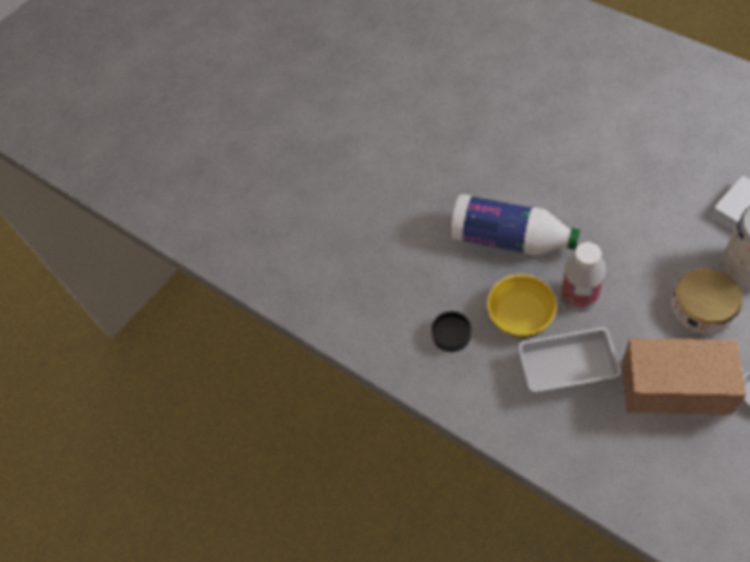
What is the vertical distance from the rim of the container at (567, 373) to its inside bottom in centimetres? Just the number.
2.8
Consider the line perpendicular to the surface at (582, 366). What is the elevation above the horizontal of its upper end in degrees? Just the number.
90
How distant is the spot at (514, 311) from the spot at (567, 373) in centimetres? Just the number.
11.0
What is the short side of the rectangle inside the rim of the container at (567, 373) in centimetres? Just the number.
6.3
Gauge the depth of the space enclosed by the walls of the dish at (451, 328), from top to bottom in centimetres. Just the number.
1.4
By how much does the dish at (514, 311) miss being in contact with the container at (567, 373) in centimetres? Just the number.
1.0
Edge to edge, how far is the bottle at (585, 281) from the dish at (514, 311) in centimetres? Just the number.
1.3
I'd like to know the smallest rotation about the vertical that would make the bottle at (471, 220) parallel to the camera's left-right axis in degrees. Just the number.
17
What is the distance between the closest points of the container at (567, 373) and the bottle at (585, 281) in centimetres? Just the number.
4.1
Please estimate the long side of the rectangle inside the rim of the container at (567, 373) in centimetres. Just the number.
10.9
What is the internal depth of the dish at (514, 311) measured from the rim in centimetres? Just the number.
2.5
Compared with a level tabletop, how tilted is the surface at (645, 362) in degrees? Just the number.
0
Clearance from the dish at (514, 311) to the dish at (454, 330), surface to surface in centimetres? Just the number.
2.7
